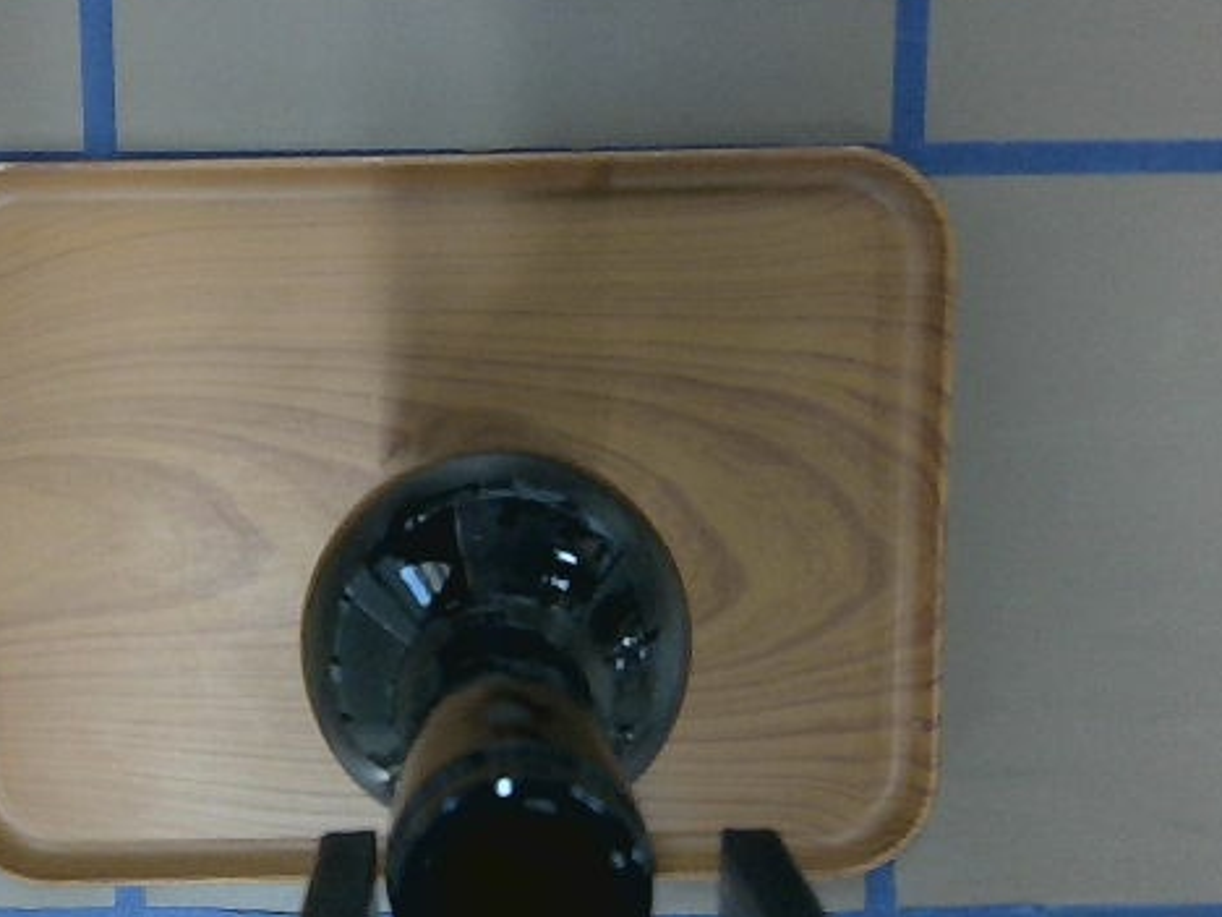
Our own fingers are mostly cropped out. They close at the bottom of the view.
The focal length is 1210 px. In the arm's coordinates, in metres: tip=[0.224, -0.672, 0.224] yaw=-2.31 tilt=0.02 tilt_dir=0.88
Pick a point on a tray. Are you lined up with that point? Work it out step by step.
Tray: pixel (176, 359)
Where the gripper would land: (508, 574)
Offset right in the picture ≈ -0.102 m
Offset up in the picture ≈ 0.069 m
Picture right, in the arm's axes = (cos(yaw), sin(yaw)) = (cos(-2.31), sin(-2.31)) = (-0.674, -0.739)
Picture up, in the arm's axes = (-sin(yaw), cos(yaw)) = (0.739, -0.674)
Move = offset right · picture right + offset up · picture up = -0.102 · (-0.674, -0.739) + 0.069 · (0.739, -0.674) = (0.120, 0.029) m
Target = tip + move = (0.224, -0.672) + (0.120, 0.029) = (0.344, -0.643) m
Length of the move = √(0.120² + 0.029²) = 0.123 m
Lined up (within 0.02 m)? 0.123 ≥ 0.02, so no
